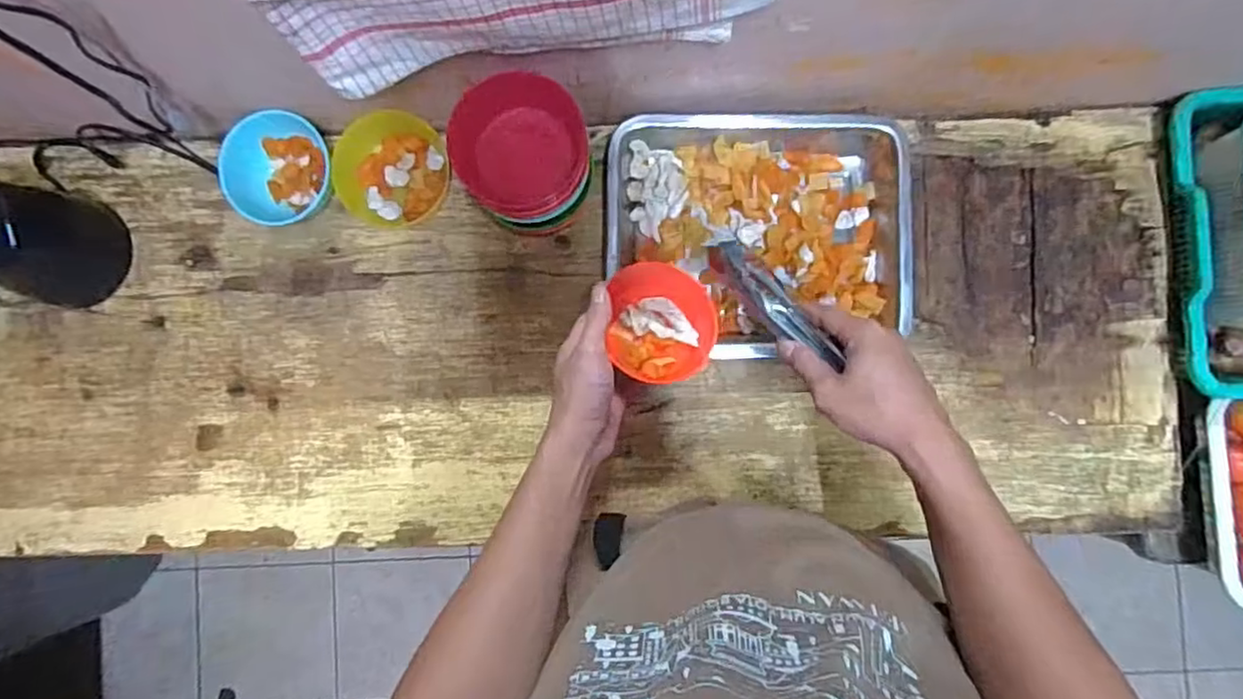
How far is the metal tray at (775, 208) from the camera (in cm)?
69.6
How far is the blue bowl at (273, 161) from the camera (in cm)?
70.7
